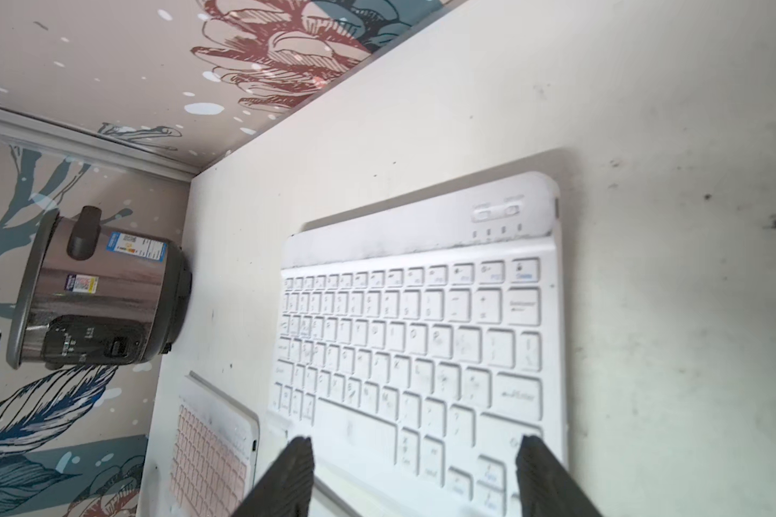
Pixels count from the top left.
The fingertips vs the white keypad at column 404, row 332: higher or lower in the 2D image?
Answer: lower
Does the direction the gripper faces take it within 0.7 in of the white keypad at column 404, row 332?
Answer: no
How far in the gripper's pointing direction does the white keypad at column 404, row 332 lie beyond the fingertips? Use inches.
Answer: 4 in
